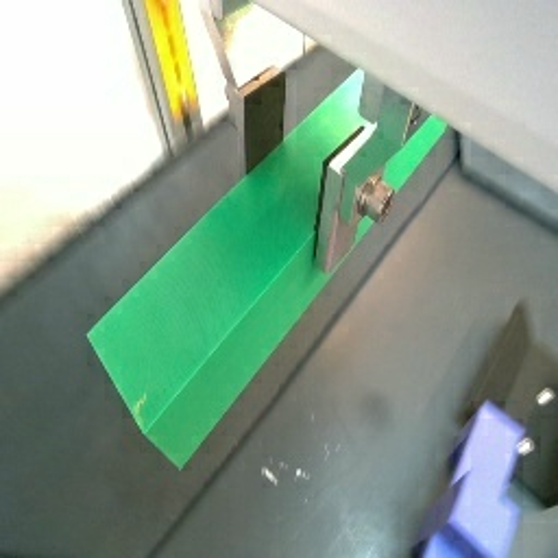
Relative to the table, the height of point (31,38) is 23.2 cm.
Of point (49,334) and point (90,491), point (49,334) is higher.
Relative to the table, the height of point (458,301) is 0.0 cm.
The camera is 34.4 cm above the table.
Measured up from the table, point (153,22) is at 21.6 cm.
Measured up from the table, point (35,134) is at 18.3 cm.
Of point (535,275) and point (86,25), point (535,275) is lower.
